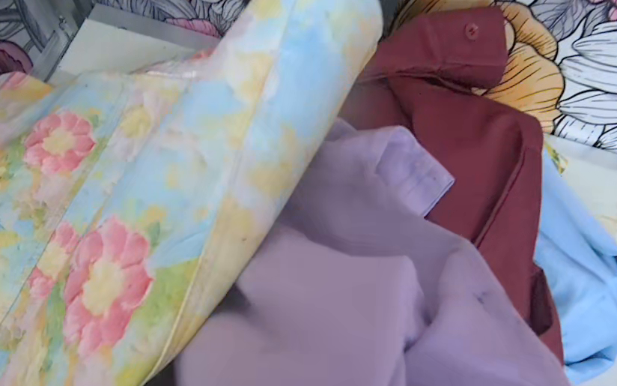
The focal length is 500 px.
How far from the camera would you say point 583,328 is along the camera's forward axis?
277 millimetres

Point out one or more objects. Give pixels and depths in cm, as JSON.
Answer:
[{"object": "pastel floral sheet", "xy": [7, 285], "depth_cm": 32.0}]

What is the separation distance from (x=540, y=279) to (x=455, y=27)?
0.601 feet

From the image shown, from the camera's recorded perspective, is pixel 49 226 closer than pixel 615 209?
Yes

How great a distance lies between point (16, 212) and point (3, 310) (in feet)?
0.192

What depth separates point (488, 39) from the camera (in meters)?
0.365

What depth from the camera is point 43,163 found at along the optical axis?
347mm

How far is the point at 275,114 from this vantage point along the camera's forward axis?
177mm

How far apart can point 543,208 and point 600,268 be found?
1.81 inches

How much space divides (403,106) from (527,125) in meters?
0.082

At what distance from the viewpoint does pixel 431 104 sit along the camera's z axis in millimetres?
328

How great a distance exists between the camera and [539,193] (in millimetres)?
298

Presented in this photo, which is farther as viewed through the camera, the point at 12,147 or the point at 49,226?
the point at 12,147

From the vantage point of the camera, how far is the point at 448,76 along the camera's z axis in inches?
14.18

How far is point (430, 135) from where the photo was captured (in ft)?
1.014

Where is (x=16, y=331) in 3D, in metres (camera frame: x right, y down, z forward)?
(-0.166, 0.075, 0.307)

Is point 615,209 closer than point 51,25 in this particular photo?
Yes

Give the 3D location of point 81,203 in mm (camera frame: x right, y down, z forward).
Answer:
(-137, 7, 327)
